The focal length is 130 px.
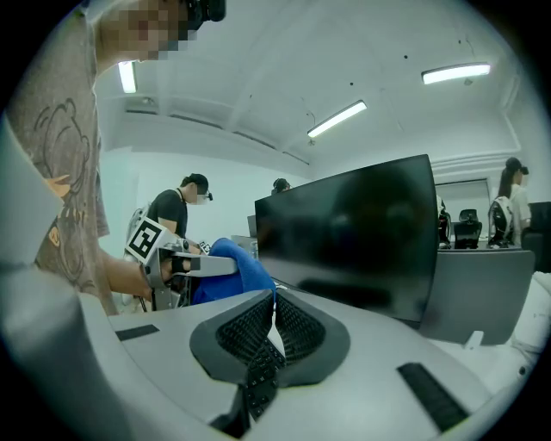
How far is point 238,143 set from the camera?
265.2cm

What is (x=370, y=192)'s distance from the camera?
0.799ft

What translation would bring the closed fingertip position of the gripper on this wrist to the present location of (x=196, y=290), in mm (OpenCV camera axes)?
(-129, 64, 83)

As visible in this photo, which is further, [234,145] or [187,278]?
[234,145]

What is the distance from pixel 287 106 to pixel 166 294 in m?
3.098

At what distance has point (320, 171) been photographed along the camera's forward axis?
12.094 ft

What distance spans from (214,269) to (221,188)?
2.420 m

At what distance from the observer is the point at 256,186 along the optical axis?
9.013 ft

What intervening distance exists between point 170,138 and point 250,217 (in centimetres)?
233.0

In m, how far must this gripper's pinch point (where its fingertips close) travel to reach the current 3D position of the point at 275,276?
0.453

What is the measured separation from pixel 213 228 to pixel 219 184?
0.826m

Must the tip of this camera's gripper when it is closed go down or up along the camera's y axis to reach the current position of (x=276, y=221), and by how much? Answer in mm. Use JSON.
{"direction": "up", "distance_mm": 57}

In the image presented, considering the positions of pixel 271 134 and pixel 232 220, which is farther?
pixel 271 134

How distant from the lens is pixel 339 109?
6.484 feet

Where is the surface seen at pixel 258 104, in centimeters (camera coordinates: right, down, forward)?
(-33.2, -229.3, 200.1)

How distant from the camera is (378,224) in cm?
23.6

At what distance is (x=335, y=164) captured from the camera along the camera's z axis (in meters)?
3.264

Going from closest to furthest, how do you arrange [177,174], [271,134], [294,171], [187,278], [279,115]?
1. [187,278]
2. [177,174]
3. [279,115]
4. [271,134]
5. [294,171]

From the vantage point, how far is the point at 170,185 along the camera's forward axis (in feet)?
5.865

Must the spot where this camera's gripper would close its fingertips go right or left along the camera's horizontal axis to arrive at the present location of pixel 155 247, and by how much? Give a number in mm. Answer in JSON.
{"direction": "left", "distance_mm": 171}

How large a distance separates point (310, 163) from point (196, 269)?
14.535ft

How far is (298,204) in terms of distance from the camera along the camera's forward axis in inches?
15.96

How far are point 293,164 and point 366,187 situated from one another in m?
3.743

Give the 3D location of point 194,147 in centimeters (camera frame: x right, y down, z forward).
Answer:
(-156.8, -144.4, 205.7)

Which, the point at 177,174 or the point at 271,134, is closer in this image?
the point at 177,174

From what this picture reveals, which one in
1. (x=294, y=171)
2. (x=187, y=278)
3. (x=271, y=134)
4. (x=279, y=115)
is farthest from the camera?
(x=294, y=171)

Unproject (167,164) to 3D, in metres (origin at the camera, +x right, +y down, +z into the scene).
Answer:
(-1.882, -1.022, 1.762)
